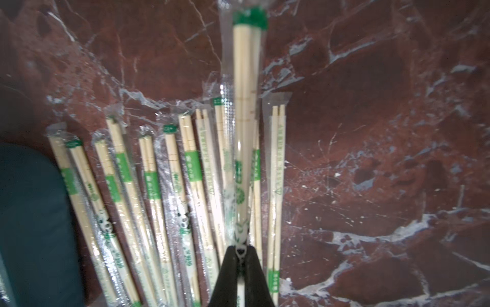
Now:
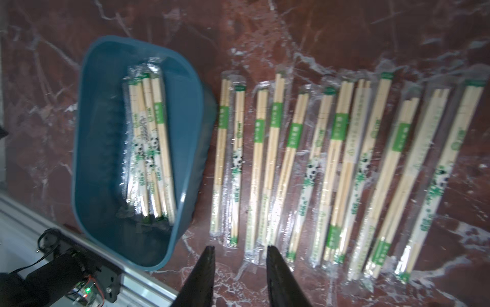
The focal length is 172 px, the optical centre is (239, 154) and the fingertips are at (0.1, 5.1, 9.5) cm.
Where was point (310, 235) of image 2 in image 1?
[207, 280]
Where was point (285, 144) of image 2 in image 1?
[148, 195]
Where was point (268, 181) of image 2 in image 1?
[144, 239]
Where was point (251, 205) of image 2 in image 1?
[137, 267]
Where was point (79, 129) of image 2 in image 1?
out of view
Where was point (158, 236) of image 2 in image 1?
out of view
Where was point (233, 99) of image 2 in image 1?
[71, 158]
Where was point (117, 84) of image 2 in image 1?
out of view
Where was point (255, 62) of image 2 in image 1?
[80, 108]
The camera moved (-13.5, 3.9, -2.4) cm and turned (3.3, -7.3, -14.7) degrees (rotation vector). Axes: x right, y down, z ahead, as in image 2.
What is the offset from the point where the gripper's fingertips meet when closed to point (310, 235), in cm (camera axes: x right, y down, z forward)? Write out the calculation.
Match in image 1: (207, 280)
Lens distortion: small
Corrected for the turn = (207, 280) rotated by (-3.3, 7.3, 14.7) degrees = (196, 282)
Parallax in x = 196 - 310 = -114 px
Pixels from centre = 196 - 239 = -43 px
Depth = (focal length · move right - pixels from centre · move ahead) / parallax = (172 · (-13.5) - (-43) · (-2.4)) / (-114) = (-2322 - 103.2) / (-114) = -2425.2 / (-114) = 21.3 cm
Right of the camera ≈ 8.8 cm
Down from the camera ≈ 9.3 cm
From the fingertips = (right, down, depth) - fingertips = (8.8, 9.3, 21.3) - (0.1, 5.1, 9.5) = (8.7, 4.2, 11.8) cm
If I closed now, would that point be between the fingertips? no
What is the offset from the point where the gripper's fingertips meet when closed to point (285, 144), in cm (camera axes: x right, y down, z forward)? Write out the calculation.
Match in image 1: (148, 195)
Lens distortion: small
Corrected for the turn = (148, 195) rotated by (-3.3, 7.3, 14.7) degrees = (165, 182)
Parallax in x = 165 - 285 = -120 px
Pixels from centre = 165 - 239 = -74 px
Depth = (focal length · move right - pixels from centre · move ahead) / parallax = (172 · (-13.5) - (-74) · (-2.4)) / (-120) = (-2322 - 177.6) / (-120) = -2499.6 / (-120) = 20.8 cm
Right of the camera = (x - centre x) · depth / focal length = (285 - 239) · 20.8 / 172 = 5.6 cm
Down from the camera = (y - centre y) · depth / focal length = (144 - 154) · 20.8 / 172 = -1.2 cm
From the fingertips = (right, down, depth) - fingertips = (5.6, -1.2, 20.8) - (0.1, 5.1, 9.5) = (5.5, -6.3, 11.3) cm
If I closed now, would that point be between the fingertips? no
